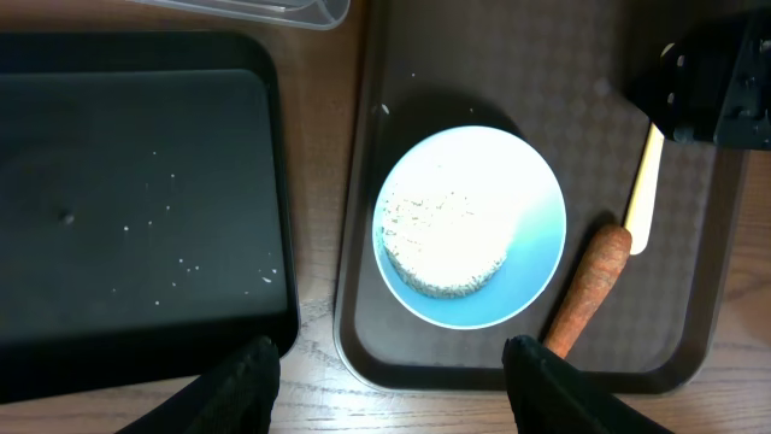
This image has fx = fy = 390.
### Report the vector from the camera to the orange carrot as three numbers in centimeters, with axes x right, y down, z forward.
(14.1, 5.1, 27.4)

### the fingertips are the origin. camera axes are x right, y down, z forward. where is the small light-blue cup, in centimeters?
(5.6, -2.7, 17.1)

